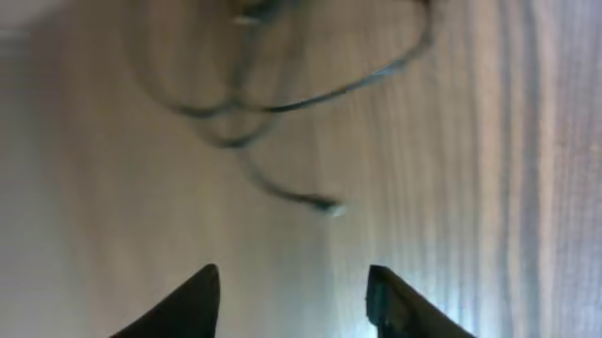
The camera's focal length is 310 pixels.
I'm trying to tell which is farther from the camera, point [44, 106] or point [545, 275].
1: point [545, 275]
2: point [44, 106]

2

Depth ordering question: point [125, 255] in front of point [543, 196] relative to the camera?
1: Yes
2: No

2

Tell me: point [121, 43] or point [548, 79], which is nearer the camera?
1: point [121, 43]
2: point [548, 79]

2

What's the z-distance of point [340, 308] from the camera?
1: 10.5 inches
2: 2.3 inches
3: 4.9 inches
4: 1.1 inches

1

